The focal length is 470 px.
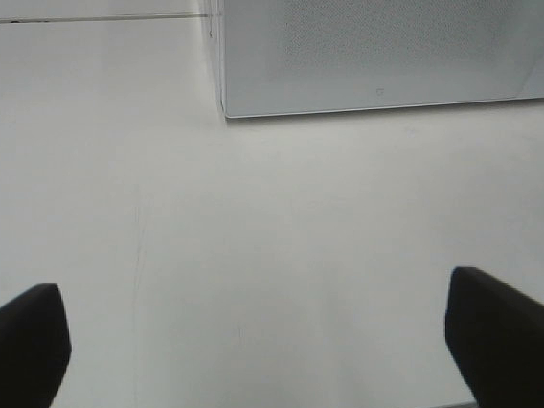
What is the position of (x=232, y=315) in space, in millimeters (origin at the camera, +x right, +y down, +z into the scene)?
(-32, 91, 387)

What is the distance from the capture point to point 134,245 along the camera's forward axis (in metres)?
0.423

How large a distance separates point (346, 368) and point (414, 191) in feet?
0.658

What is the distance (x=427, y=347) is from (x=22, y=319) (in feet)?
1.122

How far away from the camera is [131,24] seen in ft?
2.127

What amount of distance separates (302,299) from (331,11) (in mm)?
261

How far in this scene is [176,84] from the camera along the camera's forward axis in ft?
1.869

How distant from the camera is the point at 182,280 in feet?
1.326

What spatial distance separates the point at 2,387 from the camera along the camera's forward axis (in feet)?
0.302

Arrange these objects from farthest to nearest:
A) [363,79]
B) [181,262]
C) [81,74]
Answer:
1. [81,74]
2. [363,79]
3. [181,262]

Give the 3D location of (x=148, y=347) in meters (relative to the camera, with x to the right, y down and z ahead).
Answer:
(-0.095, 0.110, 0.366)

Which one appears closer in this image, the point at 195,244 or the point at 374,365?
the point at 374,365

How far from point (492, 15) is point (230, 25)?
263 millimetres

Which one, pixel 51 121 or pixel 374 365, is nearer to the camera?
pixel 374 365

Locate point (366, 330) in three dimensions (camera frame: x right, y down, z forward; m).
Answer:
(0.076, 0.102, 0.386)

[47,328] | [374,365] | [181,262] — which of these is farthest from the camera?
[181,262]

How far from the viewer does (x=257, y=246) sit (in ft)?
1.411

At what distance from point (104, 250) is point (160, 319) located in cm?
8.6

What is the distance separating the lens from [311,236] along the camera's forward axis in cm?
44.0

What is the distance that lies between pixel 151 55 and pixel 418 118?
0.342 m

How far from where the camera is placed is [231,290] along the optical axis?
400 mm

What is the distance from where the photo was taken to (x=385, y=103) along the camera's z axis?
1.768ft

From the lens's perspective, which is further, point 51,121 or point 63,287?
point 51,121
